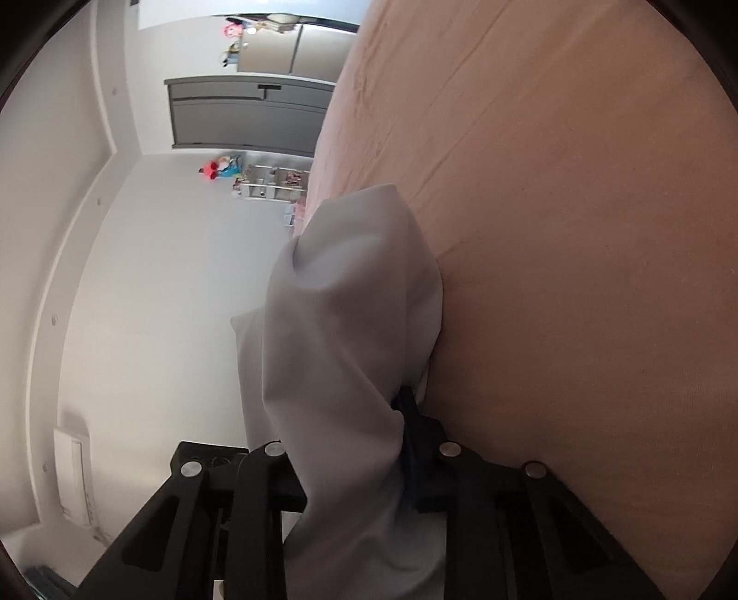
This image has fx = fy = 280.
Report the depth value at the point at column 230, row 231. Answer in a sentence.
Answer:
The point at column 230, row 231 lies at roughly 207 cm from the camera.
Is the point at column 440, row 88 further back in the scene than the point at column 184, row 152? (Y/N)
Answer:
N
How far is the point at column 515, row 422 from the point at column 184, row 152? Answer in a sentence.
Answer:
Measured point to point, the point at column 515, row 422 and the point at column 184, row 152 are 336 cm apart.
Estimate the distance from the camera to the point at column 515, row 422. Answer in a sentence.
Answer:
From the viewpoint of this photo, the point at column 515, row 422 is 9 cm away.
Seen from the camera, which is farther off, the point at column 233, row 112 or the point at column 458, row 175? Answer in a sentence.
Answer:
Comparing the point at column 233, row 112 with the point at column 458, row 175, the object at greater depth is the point at column 233, row 112.
What depth does the camera see the point at column 238, row 441 at? Answer in a sentence.
Answer:
Judging by eye, the point at column 238, row 441 is 165 cm from the camera.
The point at column 440, row 88 is how far from the point at column 233, row 112? Answer in a sentence.
Answer:
From the point at column 233, row 112 to the point at column 440, row 88 it is 273 cm.
